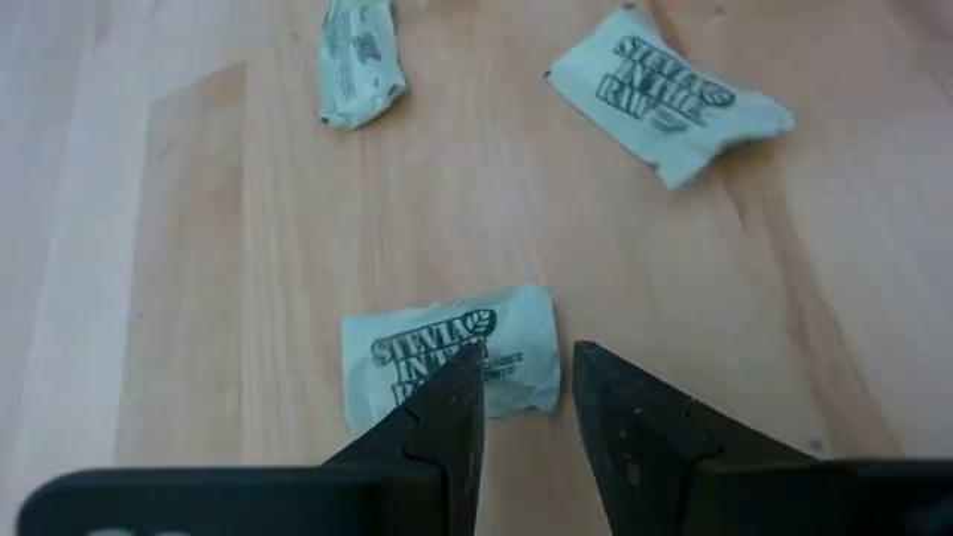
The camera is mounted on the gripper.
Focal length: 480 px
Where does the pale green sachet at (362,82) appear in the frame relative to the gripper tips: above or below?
Above.
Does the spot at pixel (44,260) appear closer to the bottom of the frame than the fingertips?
No.
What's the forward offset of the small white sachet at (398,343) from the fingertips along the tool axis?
Approx. 1.5 cm.
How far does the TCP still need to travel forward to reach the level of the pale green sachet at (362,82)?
Approx. 6.8 cm.
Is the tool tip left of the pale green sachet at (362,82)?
No.
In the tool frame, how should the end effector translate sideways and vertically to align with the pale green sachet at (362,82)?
Left by 4.8 cm and up by 6.0 cm.
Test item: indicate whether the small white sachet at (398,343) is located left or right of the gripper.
Left.
